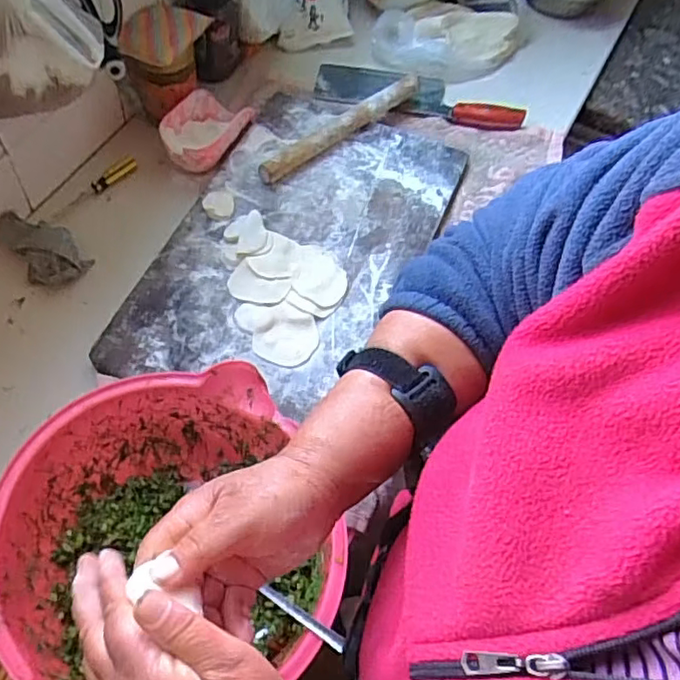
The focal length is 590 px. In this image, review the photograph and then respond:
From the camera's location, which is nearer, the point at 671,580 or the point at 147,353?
the point at 671,580

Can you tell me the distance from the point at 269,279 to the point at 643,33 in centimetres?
91.1

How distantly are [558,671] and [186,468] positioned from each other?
0.42 m

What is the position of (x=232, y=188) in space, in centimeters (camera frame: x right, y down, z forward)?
(-14.7, -19.1, 78.1)

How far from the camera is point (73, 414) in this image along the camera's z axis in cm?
49.9

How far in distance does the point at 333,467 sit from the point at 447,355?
0.351 feet

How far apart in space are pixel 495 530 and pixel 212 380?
350 millimetres

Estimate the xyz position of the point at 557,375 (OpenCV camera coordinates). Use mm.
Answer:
(90, 18, 267)

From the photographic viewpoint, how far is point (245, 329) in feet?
2.16

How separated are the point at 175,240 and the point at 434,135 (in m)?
0.42

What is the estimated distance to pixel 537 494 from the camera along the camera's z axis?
258mm

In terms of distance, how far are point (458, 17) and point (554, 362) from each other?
96.3 centimetres

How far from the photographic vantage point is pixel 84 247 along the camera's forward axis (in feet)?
2.31

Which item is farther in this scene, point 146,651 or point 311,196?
point 311,196

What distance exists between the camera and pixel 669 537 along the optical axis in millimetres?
217

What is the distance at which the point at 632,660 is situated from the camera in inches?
9.05

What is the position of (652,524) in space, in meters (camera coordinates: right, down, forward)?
(0.108, 0.067, 0.220)

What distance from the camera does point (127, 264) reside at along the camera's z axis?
0.73 meters

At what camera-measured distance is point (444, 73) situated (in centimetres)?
100.9

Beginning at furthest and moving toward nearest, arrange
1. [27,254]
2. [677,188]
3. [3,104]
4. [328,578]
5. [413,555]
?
[27,254], [3,104], [328,578], [413,555], [677,188]

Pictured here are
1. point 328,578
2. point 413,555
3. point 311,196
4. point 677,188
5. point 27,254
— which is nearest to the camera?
point 677,188

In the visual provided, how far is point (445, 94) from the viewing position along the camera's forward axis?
0.99m

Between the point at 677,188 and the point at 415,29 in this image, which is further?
the point at 415,29
